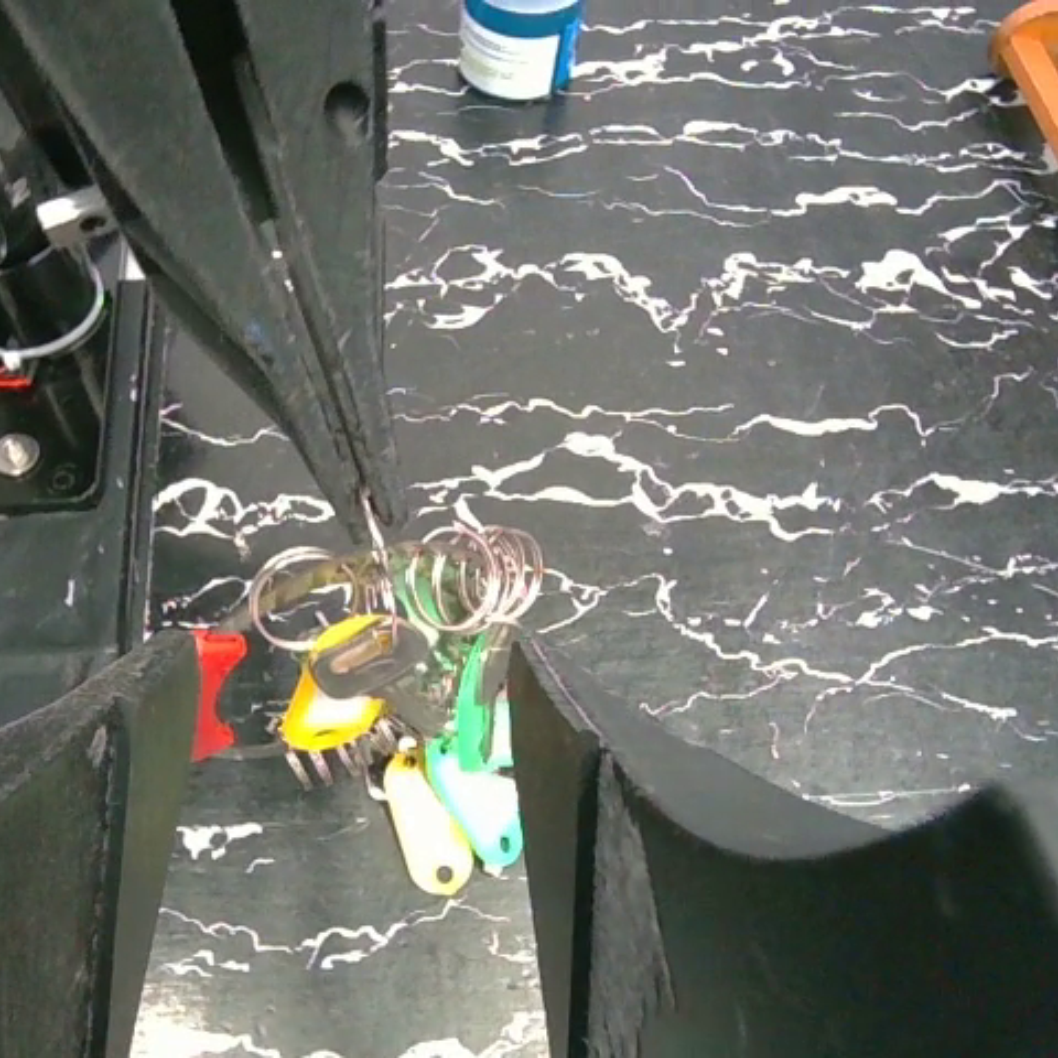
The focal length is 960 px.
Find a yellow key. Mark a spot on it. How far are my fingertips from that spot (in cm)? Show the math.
Where the fingertips would meet: pixel (347, 652), depth: about 14.9 cm
Yellow key: pixel (439, 858), depth: about 32.3 cm
Ahead = object depth - fingertip depth = 32.3 - 14.9 = 17.4 cm
Right of the fingertips: about 2.2 cm
Down from the fingertips: about 9.0 cm
Distance = sqrt(ahead^2 + right^2 + down^2) = sqrt(17.4^2 + 2.2^2 + 9.0^2) = 19.7 cm
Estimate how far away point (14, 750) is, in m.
0.095
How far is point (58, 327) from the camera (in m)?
0.400
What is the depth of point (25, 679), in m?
0.356
